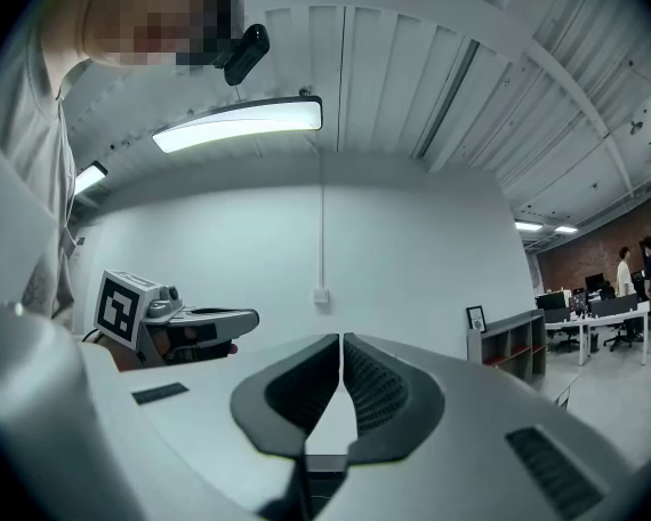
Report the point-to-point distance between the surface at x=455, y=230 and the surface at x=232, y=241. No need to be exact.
Somewhere around 173 cm.
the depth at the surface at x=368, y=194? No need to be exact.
Depth: 126 cm.
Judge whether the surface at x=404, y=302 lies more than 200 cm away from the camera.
No
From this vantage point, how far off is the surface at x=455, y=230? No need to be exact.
Around 116 cm.
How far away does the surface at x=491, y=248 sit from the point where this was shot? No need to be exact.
110 cm from the camera.
